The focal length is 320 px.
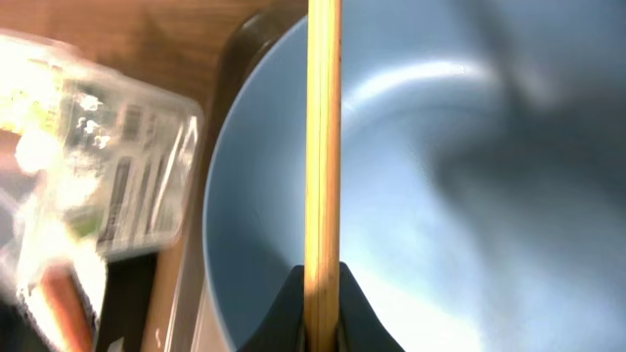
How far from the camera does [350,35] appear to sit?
14.3 centimetres

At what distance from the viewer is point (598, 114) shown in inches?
5.01

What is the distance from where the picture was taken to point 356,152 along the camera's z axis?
17.5cm

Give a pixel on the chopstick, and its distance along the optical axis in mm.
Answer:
(323, 147), 71 mm

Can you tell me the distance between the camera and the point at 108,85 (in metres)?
0.172

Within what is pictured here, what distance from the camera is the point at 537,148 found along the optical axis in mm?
137

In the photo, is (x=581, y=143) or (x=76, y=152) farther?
(x=76, y=152)

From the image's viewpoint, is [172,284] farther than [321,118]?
Yes

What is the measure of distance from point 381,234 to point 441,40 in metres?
0.097

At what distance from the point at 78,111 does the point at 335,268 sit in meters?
0.164

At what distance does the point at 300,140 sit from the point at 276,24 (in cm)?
8.4

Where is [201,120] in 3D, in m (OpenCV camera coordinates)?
(-0.080, -0.039, 0.231)

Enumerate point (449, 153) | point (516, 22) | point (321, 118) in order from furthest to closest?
point (449, 153) → point (516, 22) → point (321, 118)

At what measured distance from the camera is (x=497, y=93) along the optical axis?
0.145 m

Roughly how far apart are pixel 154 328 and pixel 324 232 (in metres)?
0.260

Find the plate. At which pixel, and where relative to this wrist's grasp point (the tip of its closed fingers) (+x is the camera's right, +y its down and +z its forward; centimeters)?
(440, 197), offset (6.4, -2.4, 5.9)

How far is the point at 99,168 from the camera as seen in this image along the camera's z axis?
7.05 inches

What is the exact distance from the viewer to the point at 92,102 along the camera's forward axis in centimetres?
16.6

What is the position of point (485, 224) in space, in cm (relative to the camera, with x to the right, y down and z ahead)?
(8.0, 2.3, 14.4)
